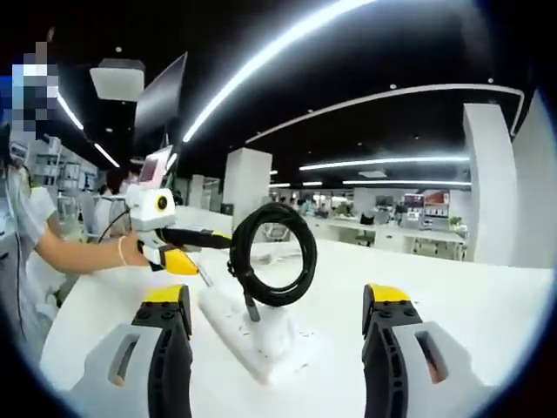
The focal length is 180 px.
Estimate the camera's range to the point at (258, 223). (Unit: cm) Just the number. 15.2
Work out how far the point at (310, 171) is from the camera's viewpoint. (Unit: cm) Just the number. 518.6
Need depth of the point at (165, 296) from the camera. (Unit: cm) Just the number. 8.5
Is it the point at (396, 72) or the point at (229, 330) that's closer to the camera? point at (229, 330)
